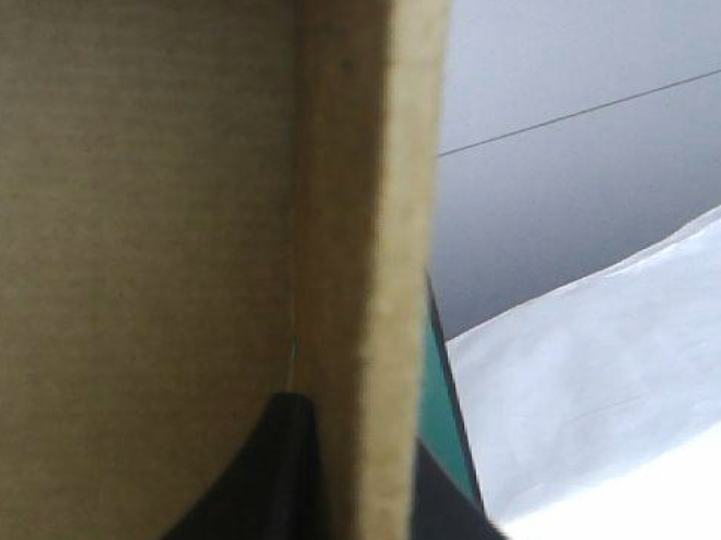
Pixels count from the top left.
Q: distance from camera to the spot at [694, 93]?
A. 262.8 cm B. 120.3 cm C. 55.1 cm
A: C.
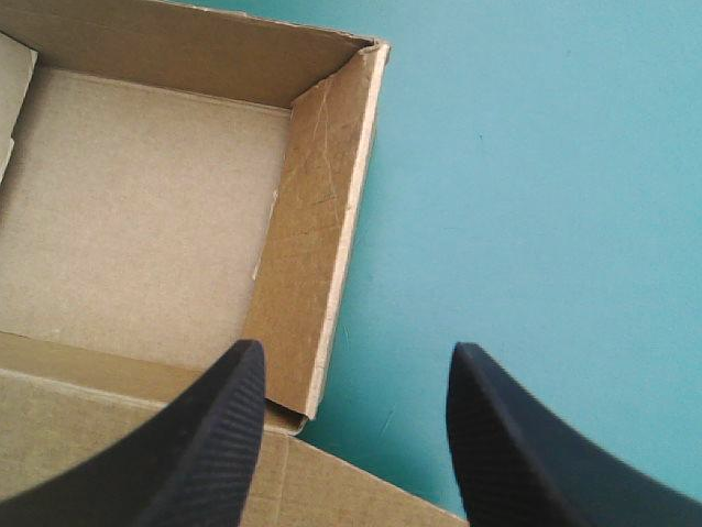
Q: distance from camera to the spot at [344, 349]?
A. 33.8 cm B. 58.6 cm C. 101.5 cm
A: A.
